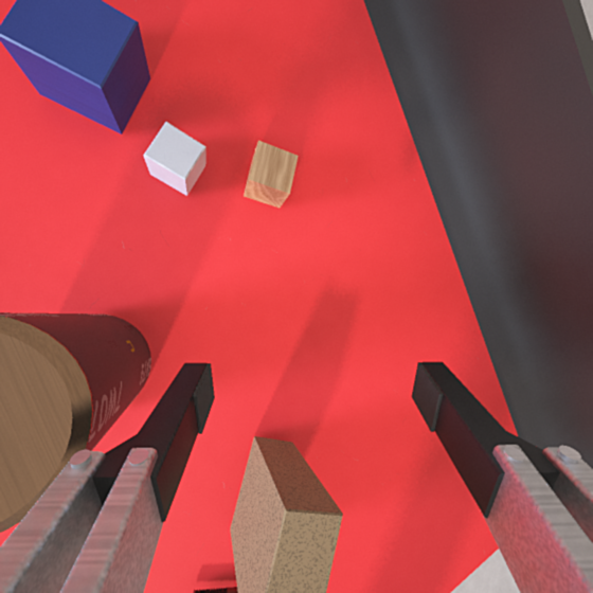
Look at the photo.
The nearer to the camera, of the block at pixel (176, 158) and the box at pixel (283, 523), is the box.
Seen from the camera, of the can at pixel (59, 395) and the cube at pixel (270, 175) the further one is the cube.
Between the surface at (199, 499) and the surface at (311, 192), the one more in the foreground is the surface at (199, 499).
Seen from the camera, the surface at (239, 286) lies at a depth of 0.228 meters.
